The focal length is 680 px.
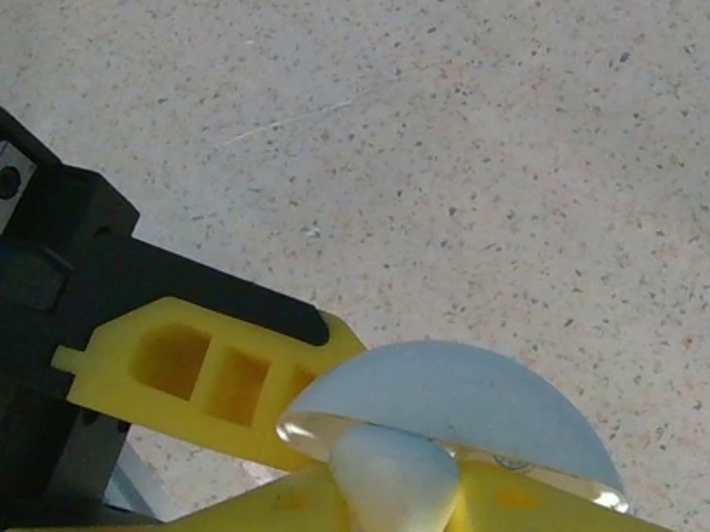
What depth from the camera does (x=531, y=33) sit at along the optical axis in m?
0.321

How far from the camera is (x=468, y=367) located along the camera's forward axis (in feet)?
0.298

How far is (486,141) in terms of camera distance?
0.317 meters

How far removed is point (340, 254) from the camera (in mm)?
331

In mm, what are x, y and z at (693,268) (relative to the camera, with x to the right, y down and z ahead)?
(140, 1, 274)

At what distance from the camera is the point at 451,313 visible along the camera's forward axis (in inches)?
12.02

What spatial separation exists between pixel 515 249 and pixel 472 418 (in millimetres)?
224

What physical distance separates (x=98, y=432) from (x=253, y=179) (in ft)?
0.751

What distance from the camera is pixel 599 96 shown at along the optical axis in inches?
11.94

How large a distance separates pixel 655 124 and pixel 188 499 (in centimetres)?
27.6

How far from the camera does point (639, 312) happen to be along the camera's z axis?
0.911 feet

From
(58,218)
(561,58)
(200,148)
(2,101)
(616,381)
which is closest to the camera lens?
(58,218)

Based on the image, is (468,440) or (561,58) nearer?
(468,440)

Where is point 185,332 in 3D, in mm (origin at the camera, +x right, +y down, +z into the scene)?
(-26, 10, 105)

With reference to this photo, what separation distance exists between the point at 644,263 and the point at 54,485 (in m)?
0.237

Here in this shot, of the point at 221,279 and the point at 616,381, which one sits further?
the point at 616,381

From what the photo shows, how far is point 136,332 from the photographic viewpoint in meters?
0.103
